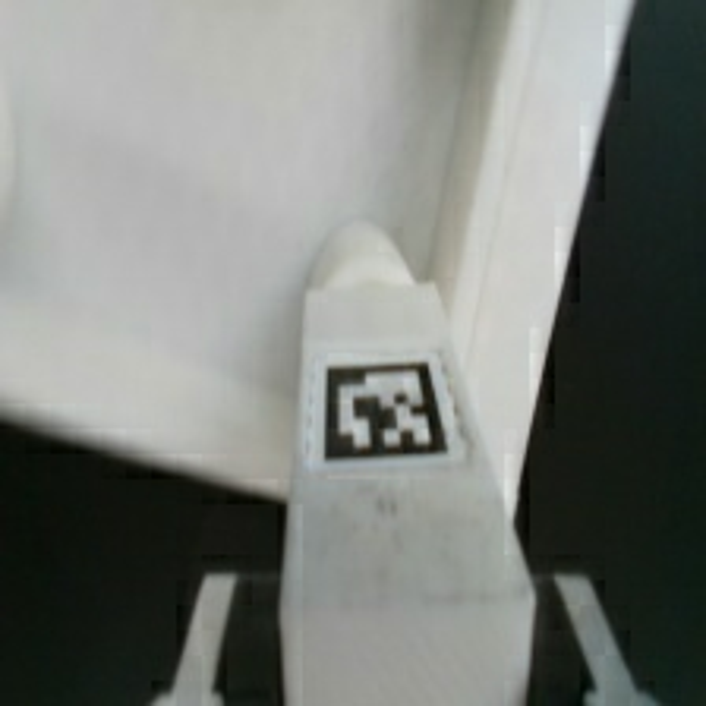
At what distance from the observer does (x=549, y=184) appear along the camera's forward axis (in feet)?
0.410

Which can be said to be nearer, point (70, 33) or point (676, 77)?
point (70, 33)

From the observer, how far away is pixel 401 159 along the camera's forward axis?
0.477ft

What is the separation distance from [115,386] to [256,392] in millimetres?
39

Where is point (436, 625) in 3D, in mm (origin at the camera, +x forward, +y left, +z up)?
(59, -9, -18)

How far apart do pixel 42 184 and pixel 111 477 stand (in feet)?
0.173

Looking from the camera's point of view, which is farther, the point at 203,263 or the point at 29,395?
the point at 203,263

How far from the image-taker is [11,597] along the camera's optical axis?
0.527ft

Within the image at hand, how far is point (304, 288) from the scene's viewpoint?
0.149 m

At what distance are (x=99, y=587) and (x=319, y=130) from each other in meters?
0.110

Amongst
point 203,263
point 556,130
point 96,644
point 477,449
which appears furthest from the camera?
point 96,644

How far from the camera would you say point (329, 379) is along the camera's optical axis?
8.6 centimetres

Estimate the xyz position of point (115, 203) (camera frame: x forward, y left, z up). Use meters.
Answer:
(0.139, 0.068, 0.023)

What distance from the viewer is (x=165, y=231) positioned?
142 mm

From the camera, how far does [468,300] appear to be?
0.128 m

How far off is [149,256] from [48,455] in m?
0.050

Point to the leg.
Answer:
(386, 505)

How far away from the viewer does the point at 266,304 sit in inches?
5.85
